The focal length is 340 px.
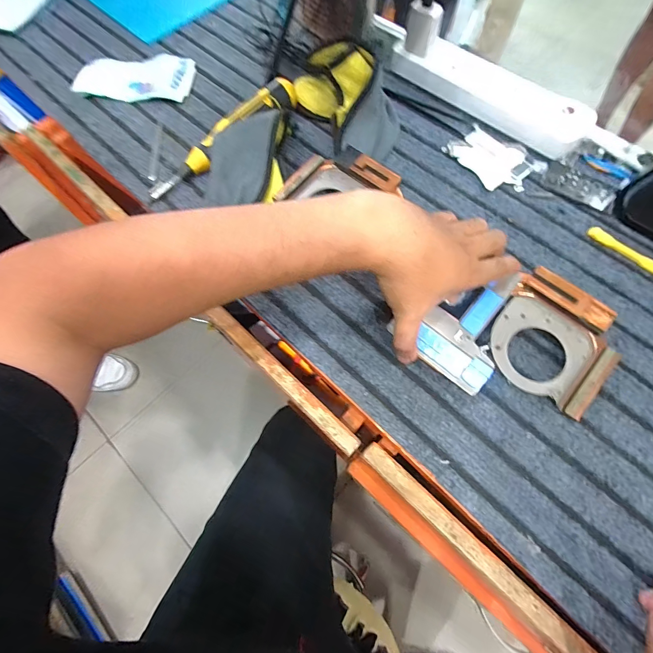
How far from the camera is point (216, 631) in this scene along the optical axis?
1.326ft

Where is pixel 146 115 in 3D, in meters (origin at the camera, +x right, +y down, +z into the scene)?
(-0.245, -0.287, 0.467)

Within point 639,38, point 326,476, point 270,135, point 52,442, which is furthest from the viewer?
point 639,38

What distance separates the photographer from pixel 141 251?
0.675 ft

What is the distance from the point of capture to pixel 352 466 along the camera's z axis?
496 millimetres

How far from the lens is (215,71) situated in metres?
0.499

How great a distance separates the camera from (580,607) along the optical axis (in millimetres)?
254

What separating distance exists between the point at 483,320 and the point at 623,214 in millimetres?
219

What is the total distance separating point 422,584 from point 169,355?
3.236 feet

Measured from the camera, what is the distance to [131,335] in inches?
9.05

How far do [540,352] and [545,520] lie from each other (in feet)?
0.465

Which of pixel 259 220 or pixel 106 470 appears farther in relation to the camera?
pixel 106 470

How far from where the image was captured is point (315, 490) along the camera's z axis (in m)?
0.521

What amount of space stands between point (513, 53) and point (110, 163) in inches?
85.42

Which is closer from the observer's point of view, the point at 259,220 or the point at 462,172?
the point at 259,220

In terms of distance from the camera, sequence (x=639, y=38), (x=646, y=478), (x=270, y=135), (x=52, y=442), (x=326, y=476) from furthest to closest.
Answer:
(x=639, y=38), (x=326, y=476), (x=270, y=135), (x=646, y=478), (x=52, y=442)

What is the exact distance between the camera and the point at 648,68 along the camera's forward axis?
121.9cm

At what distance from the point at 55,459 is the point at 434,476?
0.886ft

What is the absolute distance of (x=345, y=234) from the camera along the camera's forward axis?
224 mm

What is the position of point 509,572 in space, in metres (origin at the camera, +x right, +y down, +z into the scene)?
(0.142, 0.191, 0.266)

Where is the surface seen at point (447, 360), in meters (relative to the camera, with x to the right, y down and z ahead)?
(0.109, 0.030, 0.307)

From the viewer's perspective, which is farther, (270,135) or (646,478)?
(270,135)

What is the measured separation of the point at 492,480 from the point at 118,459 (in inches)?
44.48
